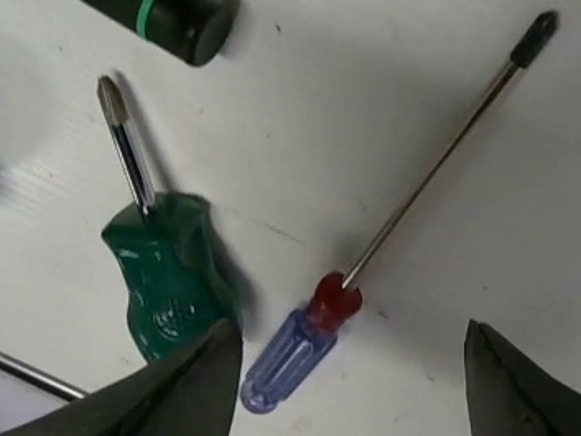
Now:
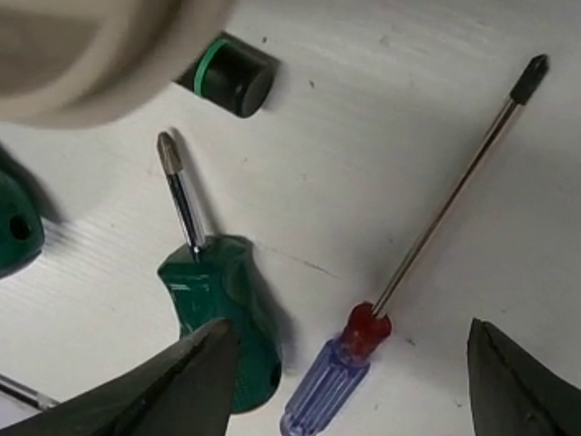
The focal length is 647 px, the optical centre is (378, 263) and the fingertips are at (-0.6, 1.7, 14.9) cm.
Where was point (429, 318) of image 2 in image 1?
[403, 291]
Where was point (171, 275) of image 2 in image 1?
[118, 240]
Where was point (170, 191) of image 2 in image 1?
[114, 144]
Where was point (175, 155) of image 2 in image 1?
[119, 104]
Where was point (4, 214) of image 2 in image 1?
out of view
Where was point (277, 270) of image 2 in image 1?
[237, 232]
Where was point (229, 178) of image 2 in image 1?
[182, 130]
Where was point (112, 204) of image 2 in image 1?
[50, 152]
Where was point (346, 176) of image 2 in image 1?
[316, 137]
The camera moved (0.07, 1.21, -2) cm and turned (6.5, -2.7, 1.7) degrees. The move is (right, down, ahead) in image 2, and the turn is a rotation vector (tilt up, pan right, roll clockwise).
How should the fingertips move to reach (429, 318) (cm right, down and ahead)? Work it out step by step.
In image 1: (403, 291)
Lens distortion: small
Without the rotation = (403, 291) rotated by (-6.5, 2.7, -1.7) degrees = (436, 364)
Disparity in y = 364 - 318 = 46 px
Pixels from centre = 364 - 263 = 101 px
Depth = (focal length * move down - pixels from centre * move ahead) / disparity = (647 * 1.21 - 101 * (-2)) / 46 = (782.87 - (-202)) / 46 = 984.87 / 46 = 21.4 cm
Right of the camera = (x - centre x) * depth / focal length = (429 - 378) * 21.4 / 647 = 1.7 cm
Down from the camera = (y - centre y) * depth / focal length = (318 - 263) * 21.4 / 647 = 1.8 cm
Offset = (right, down, depth) - fingertips = (1.7, 1.8, 21.4) - (-0.6, 1.7, 14.9) = (2.3, 0.1, 6.5) cm
Between the fingers? no
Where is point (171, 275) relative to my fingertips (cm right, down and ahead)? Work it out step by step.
In image 1: (118, 240)
Lens distortion: small
Without the rotation = (118, 240) rotated by (-6.5, 2.7, -1.7) degrees = (153, 320)
Disparity in y = 320 - 275 = 45 px
Pixels from centre = 320 - 263 = 57 px
Depth = (focal length * move down - pixels from centre * move ahead) / disparity = (647 * 1.21 - 57 * (-2)) / 45 = (782.87 - (-114)) / 45 = 896.87 / 45 = 19.9 cm
Right of the camera = (x - centre x) * depth / focal length = (171 - 378) * 19.9 / 647 = -6.4 cm
Down from the camera = (y - centre y) * depth / focal length = (275 - 263) * 19.9 / 647 = 0.4 cm
Offset = (right, down, depth) - fingertips = (-6.4, 0.4, 19.9) - (-0.6, 1.7, 14.9) = (-5.8, -1.3, 5.0) cm
Between the fingers? no
